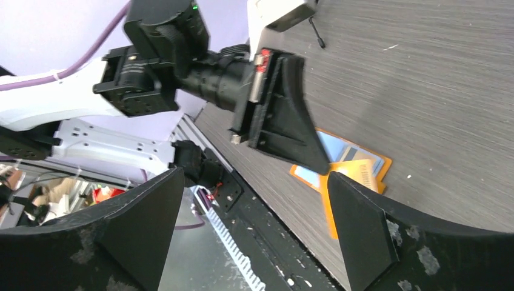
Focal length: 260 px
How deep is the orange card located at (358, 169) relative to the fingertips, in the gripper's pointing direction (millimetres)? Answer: 61 millimetres
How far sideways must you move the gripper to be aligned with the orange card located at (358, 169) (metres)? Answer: 0.099 metres right
